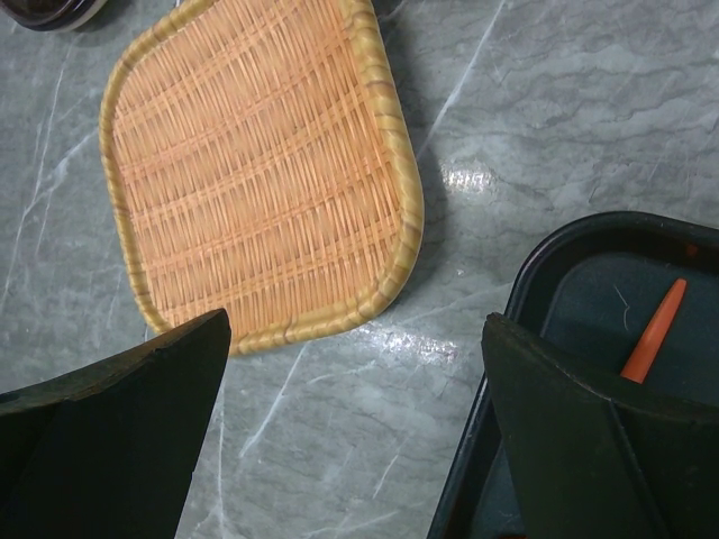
Q1. how far r the fingers from the black tray at x=527, y=270
Give it in mm. Use a full sentence.
A1. Right now, the black tray at x=527, y=270 is 75 mm from the gripper tips.

Q2. gripper has to go right for the orange spoon at x=654, y=329?
A2. Yes.

Q3. Give the along-axis distance from the fingertip plane to the orange spoon at x=654, y=329. Give it in mm. Use a full sentence.
A3. The along-axis distance from the fingertips to the orange spoon at x=654, y=329 works out to 12 mm.

Q4. What is the forward (approach-axis) distance from the jaw tips to the orange-brown squarish plate at x=264, y=179? Give it in mm. Use a full sentence.
A4. Moving straight along its axis, the tool tip reaches the level of the orange-brown squarish plate at x=264, y=179 after 113 mm.

Q5. How far do the fingertips need to slide left or right to match up with the orange-brown squarish plate at x=264, y=179? Give it in mm. Use a full sentence.
A5. The left-right offset of the orange-brown squarish plate at x=264, y=179 with respect to the end effector is 53 mm left.

